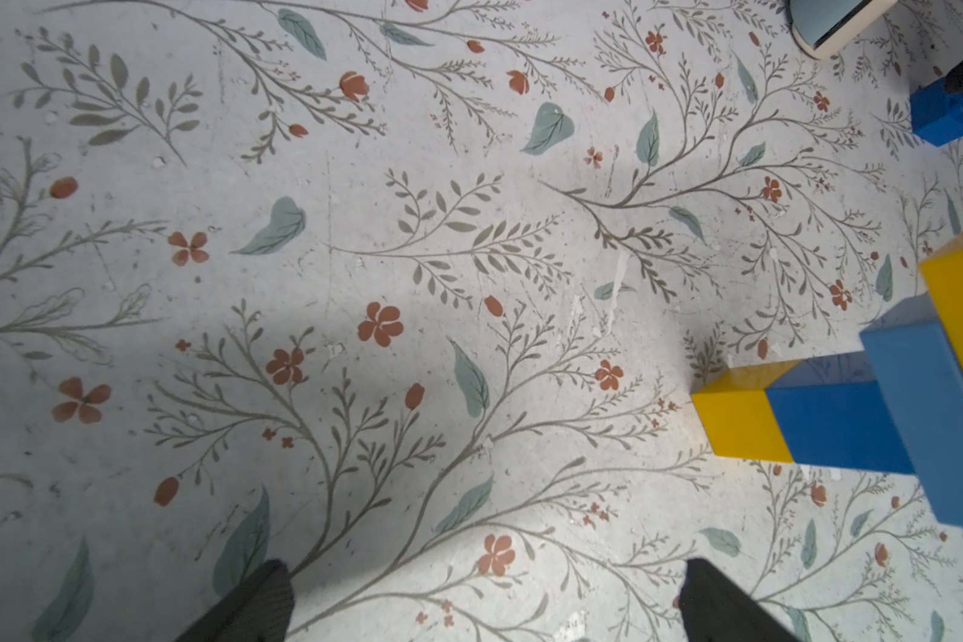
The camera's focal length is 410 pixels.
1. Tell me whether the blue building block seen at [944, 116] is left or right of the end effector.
My answer: right.
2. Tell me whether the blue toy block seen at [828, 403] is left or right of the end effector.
My answer: right.
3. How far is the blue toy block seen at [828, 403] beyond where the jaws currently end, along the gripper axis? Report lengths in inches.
2.4 in more.
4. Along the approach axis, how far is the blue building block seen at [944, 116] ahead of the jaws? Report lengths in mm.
269 mm from the fingertips.
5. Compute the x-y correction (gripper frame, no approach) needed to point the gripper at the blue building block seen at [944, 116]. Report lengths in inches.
Move 13.1 in to the right and 3.8 in up.
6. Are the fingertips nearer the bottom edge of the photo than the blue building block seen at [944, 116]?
Yes.
